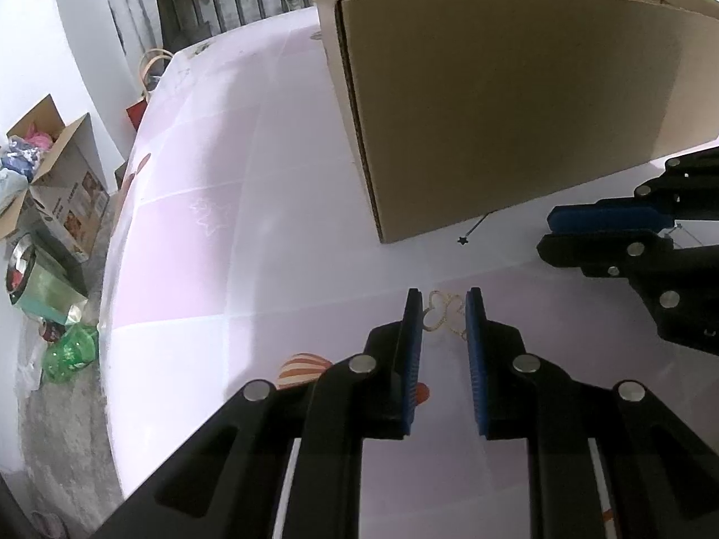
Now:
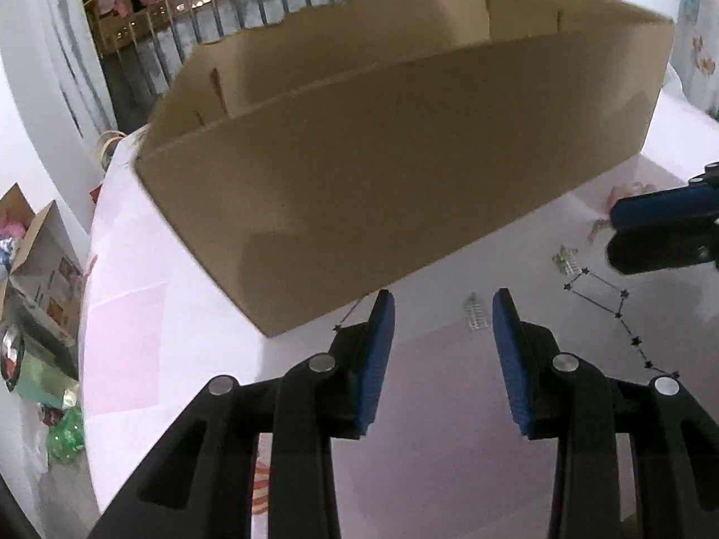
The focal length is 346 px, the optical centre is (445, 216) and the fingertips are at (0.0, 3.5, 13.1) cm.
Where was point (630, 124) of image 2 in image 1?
[711, 112]
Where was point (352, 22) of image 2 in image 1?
out of view
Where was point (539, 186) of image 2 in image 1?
[627, 147]
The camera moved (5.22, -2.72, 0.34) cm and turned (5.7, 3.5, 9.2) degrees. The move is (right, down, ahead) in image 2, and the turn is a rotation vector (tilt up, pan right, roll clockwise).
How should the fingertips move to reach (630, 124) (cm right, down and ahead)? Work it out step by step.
Match in image 1: (711, 112)
Lens distortion: too large to triangulate
Estimated depth: about 20.7 cm
Right of the camera: about 12.7 cm
Down from the camera: about -6.4 cm
Offset = (right, down, depth) - fingertips = (12.7, -6.4, 20.7) - (0.0, 3.5, 13.1) = (12.7, -9.9, 7.6) cm
Between the fingers? no
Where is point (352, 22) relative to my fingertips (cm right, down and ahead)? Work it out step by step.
Match in image 1: out of view, so can't triangulate
Estimated depth: about 26.7 cm
Right of the camera: about -8.3 cm
Down from the camera: about -17.5 cm
Offset = (right, down, depth) - fingertips = (-8.3, -17.5, 26.7) - (0.0, 3.5, 13.1) = (-8.3, -21.0, 13.6) cm
Between the fingers? no
